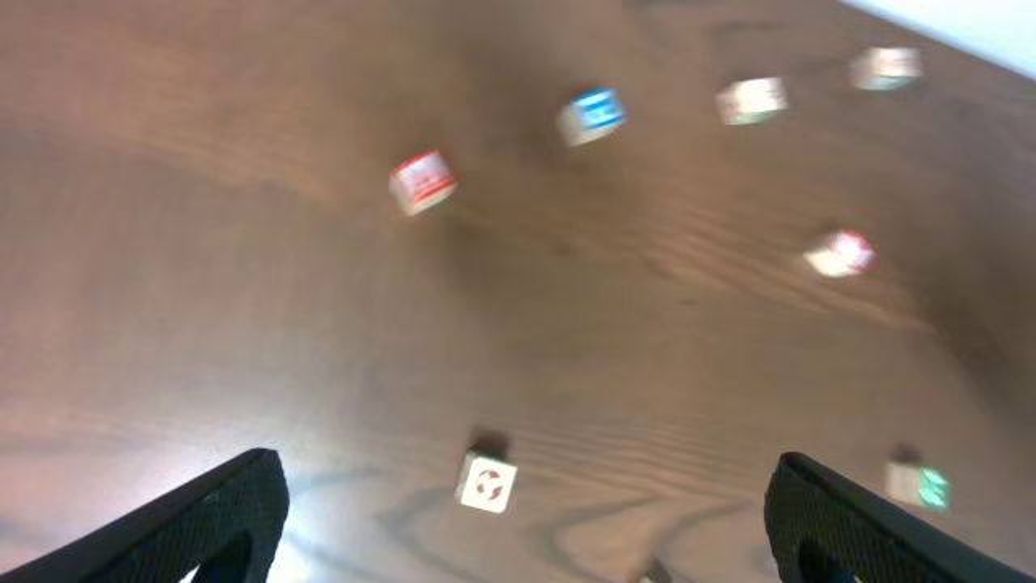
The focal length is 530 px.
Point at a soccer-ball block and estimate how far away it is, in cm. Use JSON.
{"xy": [488, 475], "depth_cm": 35.7}
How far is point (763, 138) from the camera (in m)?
0.50
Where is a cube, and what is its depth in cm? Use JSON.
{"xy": [423, 183], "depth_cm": 37.2}
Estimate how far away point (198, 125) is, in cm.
36.3
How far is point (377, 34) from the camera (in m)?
0.41
